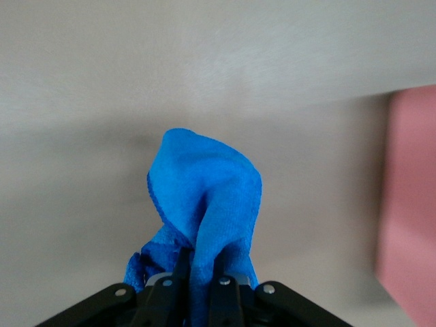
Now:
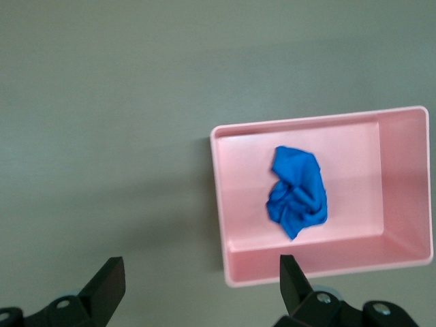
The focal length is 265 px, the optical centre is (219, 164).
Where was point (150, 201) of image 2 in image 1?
[268, 212]
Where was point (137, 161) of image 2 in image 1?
[252, 140]
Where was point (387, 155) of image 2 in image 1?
out of view
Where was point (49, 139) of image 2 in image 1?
[75, 90]
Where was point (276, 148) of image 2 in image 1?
out of view
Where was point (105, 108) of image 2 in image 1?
[195, 27]
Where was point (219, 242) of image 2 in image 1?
[368, 275]
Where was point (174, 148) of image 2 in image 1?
[323, 118]
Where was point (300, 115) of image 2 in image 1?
out of view
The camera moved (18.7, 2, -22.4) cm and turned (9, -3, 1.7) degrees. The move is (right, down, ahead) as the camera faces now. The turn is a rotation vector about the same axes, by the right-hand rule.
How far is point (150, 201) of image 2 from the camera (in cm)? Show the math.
In image 1: (268, 212)
Lens distortion: small
Corrected for the turn = (268, 212) rotated by (-9, 3, -1.7) degrees = (287, 256)
Disparity in x = 287 - 150 = 137 px
Pixels from centre = 287 - 219 = 68 px
Depth = (focal length * move right - pixels from centre * move ahead) / disparity = (265 * 18.7 - 68 * (-22.4)) / 137 = (4955.5 - (-1523.2)) / 137 = 6478.7 / 137 = 47.3 cm
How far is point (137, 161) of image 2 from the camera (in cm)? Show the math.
In image 1: (252, 140)
Lens distortion: small
Corrected for the turn = (252, 140) rotated by (-9, 3, -1.7) degrees = (266, 181)
Disparity in x = 266 - 137 = 129 px
Pixels from centre = 266 - 219 = 47 px
Depth = (focal length * move right - pixels from centre * move ahead) / disparity = (265 * 18.7 - 47 * (-22.4)) / 129 = (4955.5 - (-1052.8)) / 129 = 6008.3 / 129 = 46.6 cm
